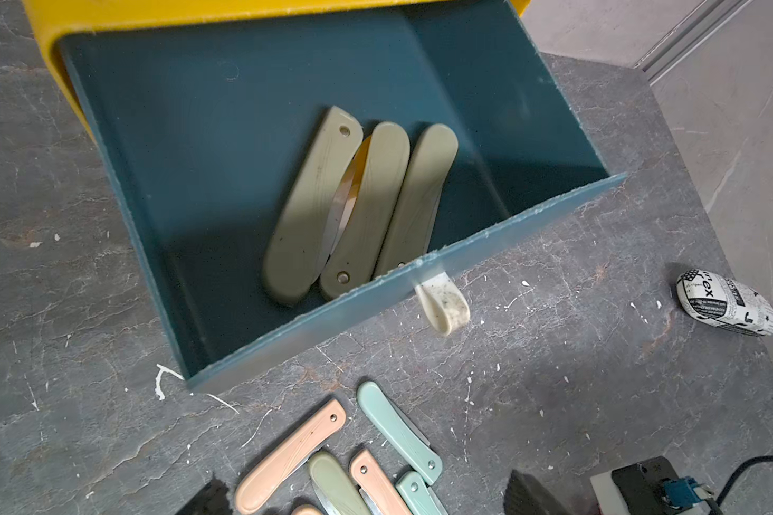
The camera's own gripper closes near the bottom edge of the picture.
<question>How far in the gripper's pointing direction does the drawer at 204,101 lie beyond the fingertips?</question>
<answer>About 0.125 m</answer>
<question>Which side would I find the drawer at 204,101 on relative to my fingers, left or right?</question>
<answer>Left</answer>
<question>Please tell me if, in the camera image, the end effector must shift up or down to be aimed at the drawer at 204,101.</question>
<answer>Up</answer>
